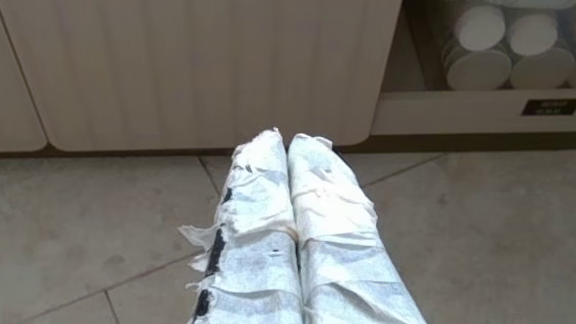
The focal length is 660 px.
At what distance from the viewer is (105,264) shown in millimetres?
829

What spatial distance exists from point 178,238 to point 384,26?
1.205 ft

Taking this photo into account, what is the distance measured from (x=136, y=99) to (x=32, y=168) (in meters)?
0.225

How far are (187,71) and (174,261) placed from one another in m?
0.244

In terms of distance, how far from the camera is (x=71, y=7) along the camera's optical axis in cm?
68.5

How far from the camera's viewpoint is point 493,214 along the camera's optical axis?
2.998 feet

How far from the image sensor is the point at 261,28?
0.732 meters

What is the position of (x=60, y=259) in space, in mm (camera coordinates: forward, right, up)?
(828, -294, -126)

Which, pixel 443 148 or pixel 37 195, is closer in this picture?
pixel 37 195

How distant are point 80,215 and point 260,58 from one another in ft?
1.075

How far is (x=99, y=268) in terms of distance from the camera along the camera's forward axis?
2.704 feet

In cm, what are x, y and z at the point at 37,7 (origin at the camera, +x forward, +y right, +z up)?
(68.1, -26.3, 16.1)

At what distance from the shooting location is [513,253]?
876mm

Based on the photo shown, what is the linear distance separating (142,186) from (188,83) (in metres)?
0.190

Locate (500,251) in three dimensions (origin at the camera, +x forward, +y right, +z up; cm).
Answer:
(87.7, 27.3, -11.7)

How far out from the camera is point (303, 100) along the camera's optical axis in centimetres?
83.3

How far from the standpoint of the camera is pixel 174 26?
718 millimetres

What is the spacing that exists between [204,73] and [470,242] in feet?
1.342

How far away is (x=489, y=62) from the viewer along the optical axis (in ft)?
2.915
